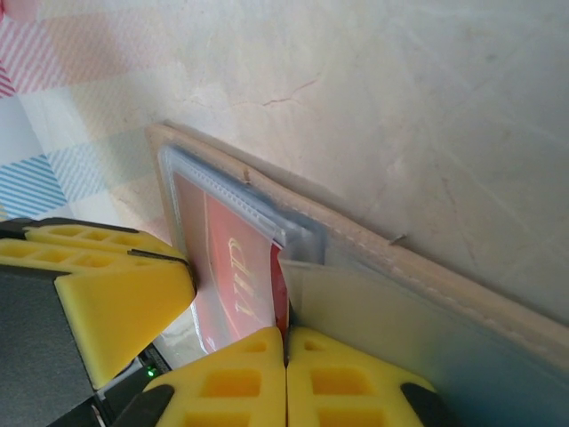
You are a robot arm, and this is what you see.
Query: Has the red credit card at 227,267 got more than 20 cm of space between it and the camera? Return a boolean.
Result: False
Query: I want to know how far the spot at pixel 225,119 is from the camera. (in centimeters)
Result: 8.9 cm
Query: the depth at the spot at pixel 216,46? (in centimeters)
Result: 7.9 cm
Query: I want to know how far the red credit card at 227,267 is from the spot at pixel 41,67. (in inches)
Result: 9.4 in
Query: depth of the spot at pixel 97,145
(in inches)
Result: 8.3 in
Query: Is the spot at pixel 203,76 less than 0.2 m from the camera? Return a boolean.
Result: True
